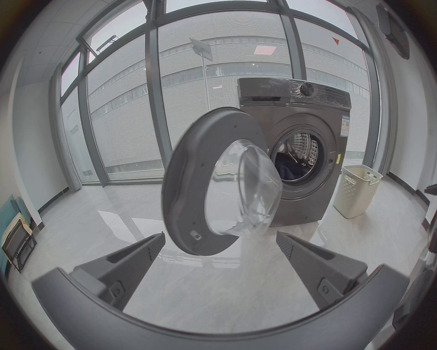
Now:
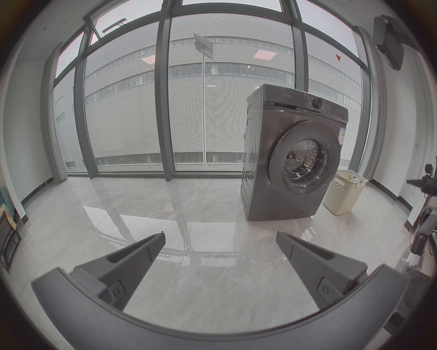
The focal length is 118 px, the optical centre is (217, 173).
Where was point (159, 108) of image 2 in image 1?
[155, 117]
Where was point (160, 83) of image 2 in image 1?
[154, 93]
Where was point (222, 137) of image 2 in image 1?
hidden
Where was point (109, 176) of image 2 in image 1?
[119, 184]
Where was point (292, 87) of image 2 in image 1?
[289, 78]
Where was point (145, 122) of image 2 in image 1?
[146, 132]
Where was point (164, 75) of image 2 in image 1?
[156, 85]
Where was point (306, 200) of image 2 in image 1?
[309, 204]
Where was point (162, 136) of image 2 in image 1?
[161, 144]
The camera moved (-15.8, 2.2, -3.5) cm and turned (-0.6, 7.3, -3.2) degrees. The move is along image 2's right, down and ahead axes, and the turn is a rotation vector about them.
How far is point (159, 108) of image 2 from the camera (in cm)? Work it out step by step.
Match in image 1: (155, 117)
Lens distortion: too large to triangulate
Estimated depth ≈ 100.0 cm
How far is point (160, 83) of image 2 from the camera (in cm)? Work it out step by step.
Match in image 1: (154, 93)
Lens distortion: too large to triangulate
Estimated depth ≈ 89.9 cm
